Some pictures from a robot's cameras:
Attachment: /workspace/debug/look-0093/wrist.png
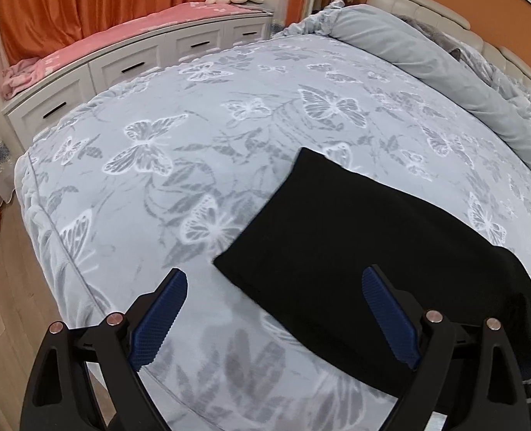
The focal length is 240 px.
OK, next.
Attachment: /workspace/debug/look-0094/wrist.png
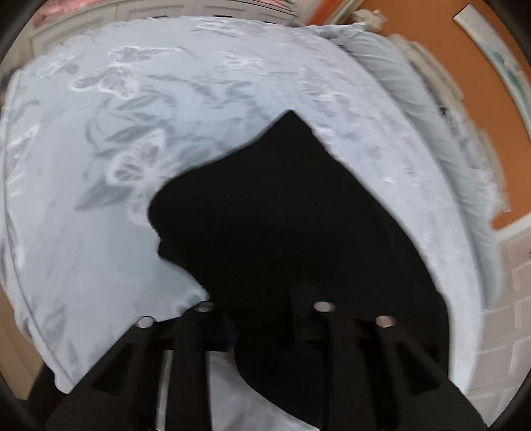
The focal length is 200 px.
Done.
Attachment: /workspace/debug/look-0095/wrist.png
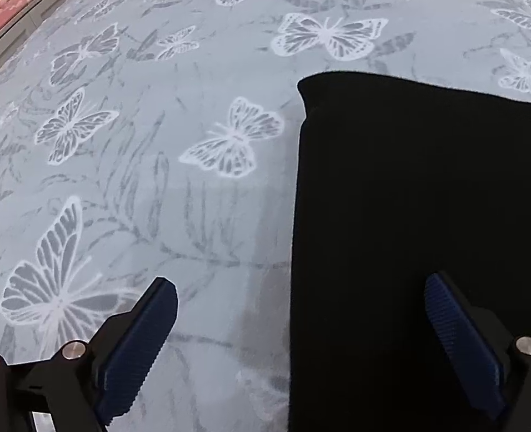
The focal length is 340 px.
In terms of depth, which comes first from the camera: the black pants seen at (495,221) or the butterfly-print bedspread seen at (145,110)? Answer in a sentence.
It looks like the black pants is nearer.
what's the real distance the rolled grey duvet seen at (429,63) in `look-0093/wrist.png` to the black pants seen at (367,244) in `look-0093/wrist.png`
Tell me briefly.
Close to 91.0 centimetres.
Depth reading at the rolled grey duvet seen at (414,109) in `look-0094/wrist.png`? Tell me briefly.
Around 61.0 centimetres.
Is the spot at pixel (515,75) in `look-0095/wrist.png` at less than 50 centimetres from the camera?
Yes.
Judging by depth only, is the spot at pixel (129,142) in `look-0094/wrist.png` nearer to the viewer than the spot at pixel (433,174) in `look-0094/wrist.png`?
Yes.
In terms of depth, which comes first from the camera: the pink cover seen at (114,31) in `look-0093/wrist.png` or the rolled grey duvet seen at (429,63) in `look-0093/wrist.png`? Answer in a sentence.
The closer one is the rolled grey duvet.
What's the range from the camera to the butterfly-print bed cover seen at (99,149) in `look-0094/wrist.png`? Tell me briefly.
11.1 centimetres from the camera.
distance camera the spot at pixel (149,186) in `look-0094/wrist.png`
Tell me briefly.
Somewhere near 12.2 centimetres.
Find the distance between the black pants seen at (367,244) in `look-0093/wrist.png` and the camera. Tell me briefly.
Maybe 21.6 centimetres.
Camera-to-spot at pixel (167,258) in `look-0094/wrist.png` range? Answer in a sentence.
The camera is 11.3 centimetres from the spot at pixel (167,258) in `look-0094/wrist.png`.
